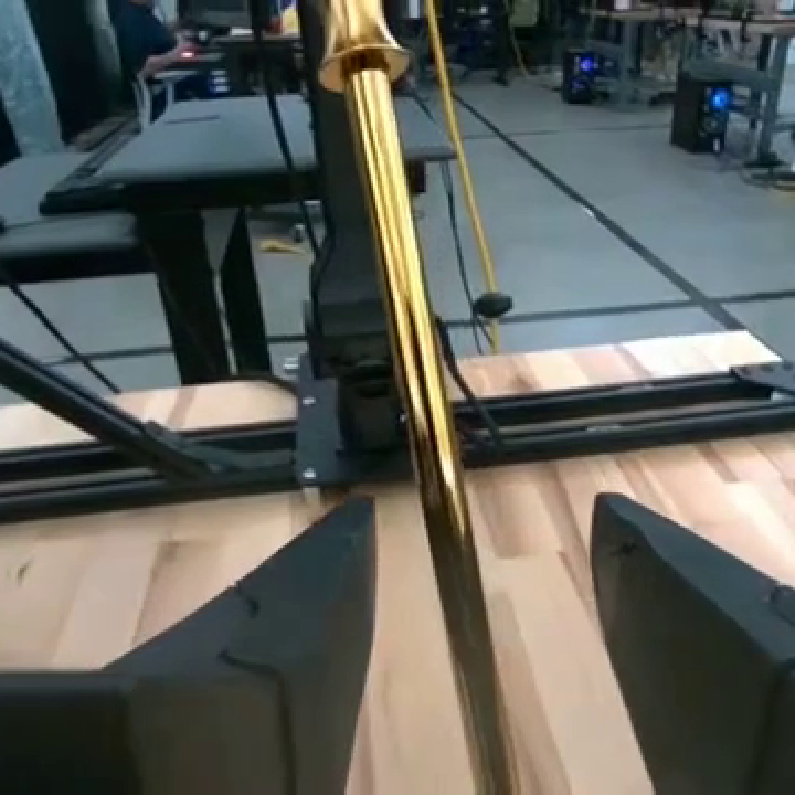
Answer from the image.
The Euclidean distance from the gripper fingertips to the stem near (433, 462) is 3 cm.
